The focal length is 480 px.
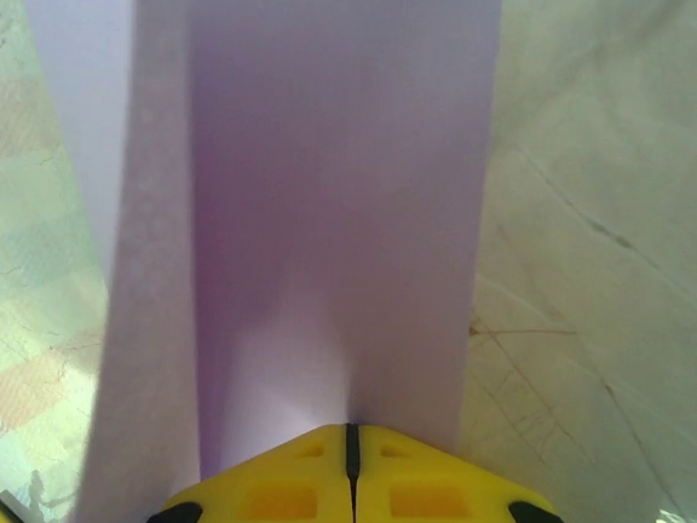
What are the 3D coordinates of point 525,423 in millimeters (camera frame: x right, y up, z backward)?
(26, -24, -69)

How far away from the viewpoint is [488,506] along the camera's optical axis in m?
0.061

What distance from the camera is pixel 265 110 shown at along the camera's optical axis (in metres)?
0.075

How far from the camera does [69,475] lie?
24.3 centimetres

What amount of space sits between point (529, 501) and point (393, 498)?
0.74 inches

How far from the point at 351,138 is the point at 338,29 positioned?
14mm

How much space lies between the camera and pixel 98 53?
0.093 meters

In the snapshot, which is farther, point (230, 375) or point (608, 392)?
point (230, 375)

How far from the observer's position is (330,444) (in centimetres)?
8.0

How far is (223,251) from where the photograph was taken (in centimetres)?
9.4

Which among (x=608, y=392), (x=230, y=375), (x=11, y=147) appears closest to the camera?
(x=608, y=392)

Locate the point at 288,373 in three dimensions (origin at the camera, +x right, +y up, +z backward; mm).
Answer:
(-12, -23, -98)

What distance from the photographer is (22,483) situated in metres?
0.336

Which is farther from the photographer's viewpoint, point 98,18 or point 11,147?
point 11,147

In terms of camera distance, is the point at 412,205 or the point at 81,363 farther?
the point at 81,363

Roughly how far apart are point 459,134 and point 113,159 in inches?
3.15

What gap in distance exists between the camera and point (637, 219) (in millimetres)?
51

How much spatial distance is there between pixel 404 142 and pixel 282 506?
0.056 metres

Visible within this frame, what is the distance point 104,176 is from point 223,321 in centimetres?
4.4

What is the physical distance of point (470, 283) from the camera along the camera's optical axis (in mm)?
66

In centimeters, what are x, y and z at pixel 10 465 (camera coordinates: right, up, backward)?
(-24.2, -14.6, -33.3)

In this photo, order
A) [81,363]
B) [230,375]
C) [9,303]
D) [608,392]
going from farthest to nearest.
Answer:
[9,303] → [81,363] → [230,375] → [608,392]

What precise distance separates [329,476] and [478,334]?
0.030 metres
